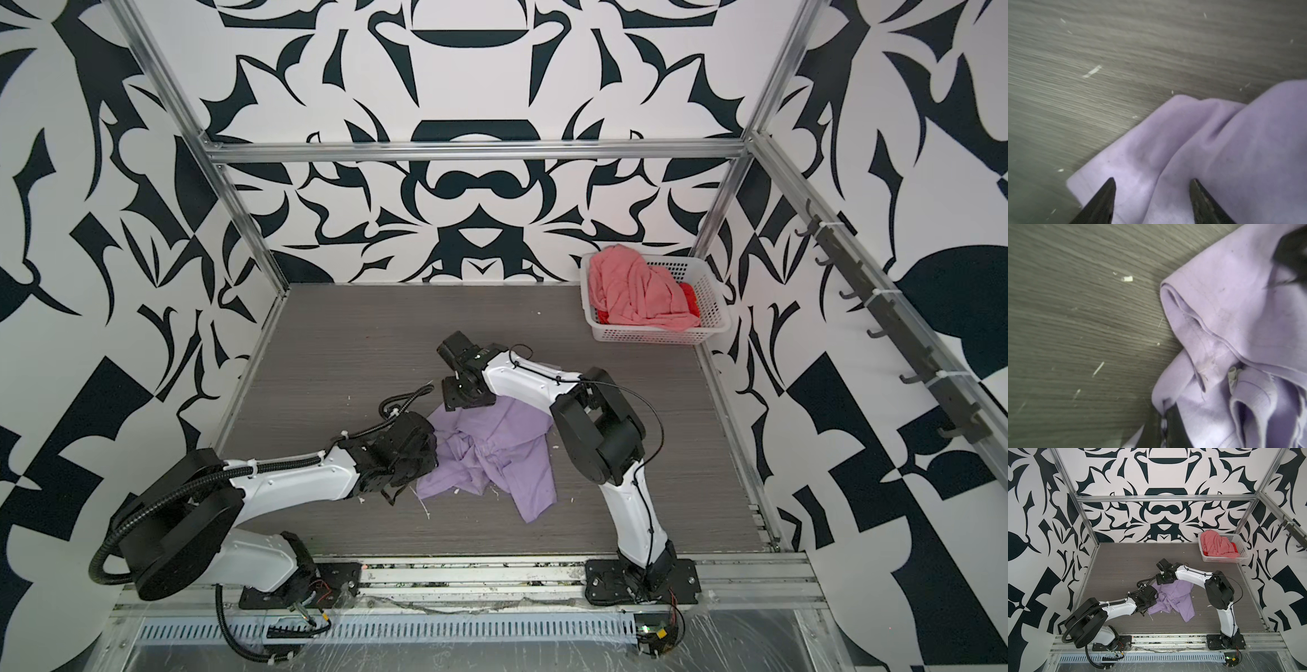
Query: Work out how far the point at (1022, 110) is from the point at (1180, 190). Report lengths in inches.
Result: approx. 7.6 in
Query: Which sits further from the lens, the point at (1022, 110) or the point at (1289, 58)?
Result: the point at (1022, 110)
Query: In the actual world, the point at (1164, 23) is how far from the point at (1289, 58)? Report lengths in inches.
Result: approx. 3.9 in
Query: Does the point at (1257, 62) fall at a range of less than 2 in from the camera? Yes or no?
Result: no
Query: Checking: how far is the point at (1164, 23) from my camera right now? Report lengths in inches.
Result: approx. 4.3 in
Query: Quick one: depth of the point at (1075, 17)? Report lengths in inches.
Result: approx. 4.8 in
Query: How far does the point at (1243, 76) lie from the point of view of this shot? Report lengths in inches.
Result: approx. 4.1 in
